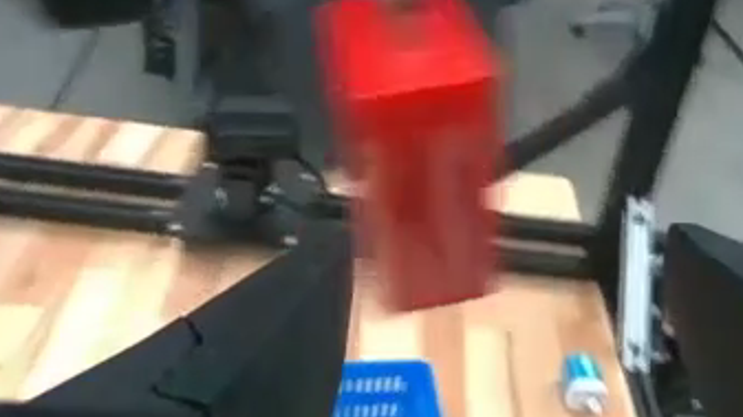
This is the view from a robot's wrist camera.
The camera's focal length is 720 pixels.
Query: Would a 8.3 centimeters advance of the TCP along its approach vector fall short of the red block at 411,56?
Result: no
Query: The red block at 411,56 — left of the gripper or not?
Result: yes
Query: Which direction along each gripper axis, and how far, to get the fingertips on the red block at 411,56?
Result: left: 1.8 centimeters / up: 2.3 centimeters / forward: 3.4 centimeters
